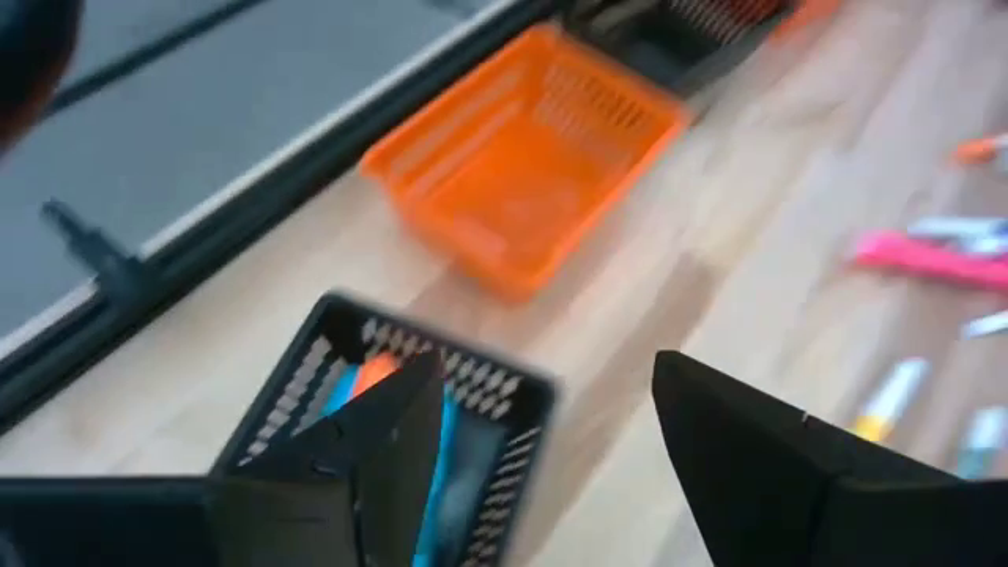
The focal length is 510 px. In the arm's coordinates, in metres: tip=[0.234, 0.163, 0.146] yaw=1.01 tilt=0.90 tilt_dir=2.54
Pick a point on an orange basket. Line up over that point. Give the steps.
Orange basket: pixel (506, 166)
Spot straight below the gripper: (524, 478)
Offset right in the image ~ -0.005 m
Offset up in the image ~ 0.205 m
Image right, in the arm's axes = (cos(yaw), sin(yaw)) = (cos(1.01), sin(1.01)) = (0.532, 0.847)
Image up, in the arm's axes = (-sin(yaw), cos(yaw)) = (-0.847, 0.532)
Move = offset right * image right + offset up * image up = -0.005 * (0.532, 0.847) + 0.205 * (-0.847, 0.532) = (-0.176, 0.105) m
Target = tip + move = (0.234, 0.163) + (-0.176, 0.105) = (0.058, 0.268) m
Distance to move = sqrt((-0.176)**2 + 0.105**2) = 0.205 m
Lined up to begin with (within 0.02 m)? 0.205 >= 0.02, so no
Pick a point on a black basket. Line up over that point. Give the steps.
Black basket: pixel (506, 396)
Spot straight below the gripper: (524, 478)
Offset right in the image ~ -0.006 m
Offset up in the image ~ 0.040 m
Image right, in the arm's axes = (cos(yaw), sin(yaw)) = (cos(1.01), sin(1.01)) = (0.532, 0.847)
Image up, in the arm's axes = (-sin(yaw), cos(yaw)) = (-0.847, 0.532)
Move = offset right * image right + offset up * image up = -0.006 * (0.532, 0.847) + 0.040 * (-0.847, 0.532) = (-0.037, 0.016) m
Target = tip + move = (0.234, 0.163) + (-0.037, 0.016) = (0.197, 0.179) m
Distance to move = sqrt((-0.037)**2 + 0.016**2) = 0.040 m
Lined up to begin with (within 0.02 m)? 0.040 >= 0.02, so no
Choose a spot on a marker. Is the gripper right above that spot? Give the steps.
Marker: pixel (884, 410)
Spot straight below the gripper: (524, 478)
Offset right in the image ~ 0.199 m
Offset up in the image ~ 0.045 m
Image right, in the arm's axes = (cos(yaw), sin(yaw)) = (cos(1.01), sin(1.01)) = (0.532, 0.847)
Image up, in the arm's axes = (-sin(yaw), cos(yaw)) = (-0.847, 0.532)
Move = offset right * image right + offset up * image up = 0.199 * (0.532, 0.847) + 0.045 * (-0.847, 0.532) = (0.068, 0.192) m
Target = tip + move = (0.234, 0.163) + (0.068, 0.192) = (0.302, 0.355) m
Distance to move = sqrt(0.068**2 + 0.192**2) = 0.204 m
Lined up (within 0.02 m)? 0.204 >= 0.02, so no
